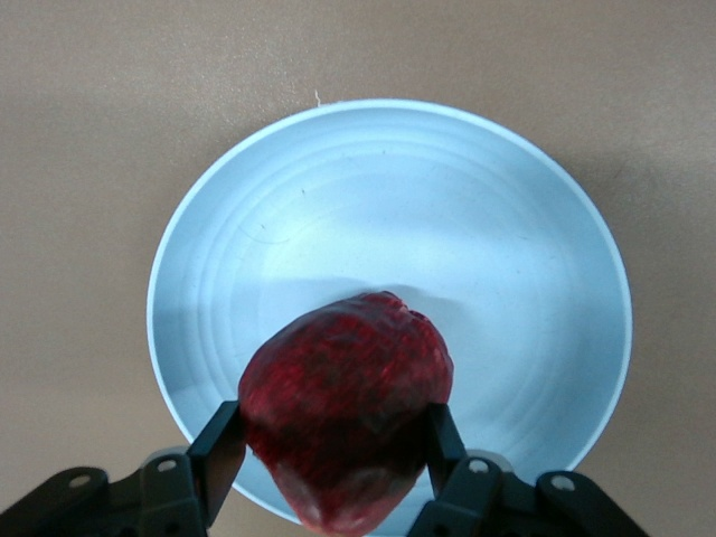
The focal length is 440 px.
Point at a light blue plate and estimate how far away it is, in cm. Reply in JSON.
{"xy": [421, 201], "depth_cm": 17.9}
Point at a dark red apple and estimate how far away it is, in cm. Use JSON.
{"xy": [337, 391], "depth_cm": 12.7}
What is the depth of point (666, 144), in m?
0.17
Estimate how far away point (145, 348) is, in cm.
22.0
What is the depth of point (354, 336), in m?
0.14
